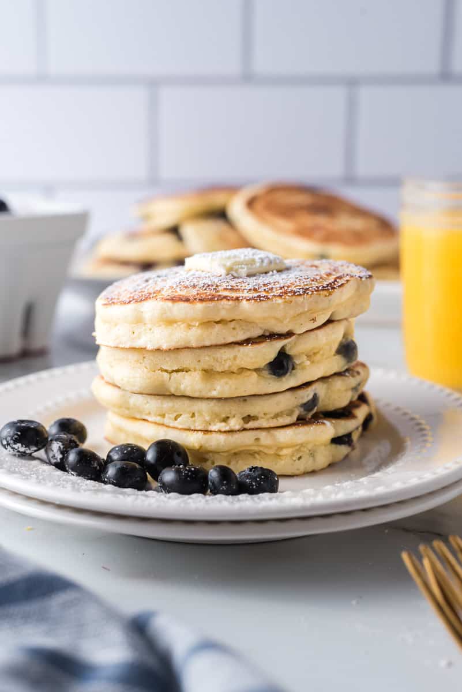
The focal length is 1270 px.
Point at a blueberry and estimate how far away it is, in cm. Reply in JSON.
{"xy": [183, 480], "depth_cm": 42.0}
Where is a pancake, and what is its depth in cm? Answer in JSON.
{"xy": [237, 405], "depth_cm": 45.5}
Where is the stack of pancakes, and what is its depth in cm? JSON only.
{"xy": [238, 360], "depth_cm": 45.0}
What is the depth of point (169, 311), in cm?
44.7
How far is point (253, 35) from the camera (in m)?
1.15
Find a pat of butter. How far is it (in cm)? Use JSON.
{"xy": [236, 262], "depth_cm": 48.2}
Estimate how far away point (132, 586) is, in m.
0.39
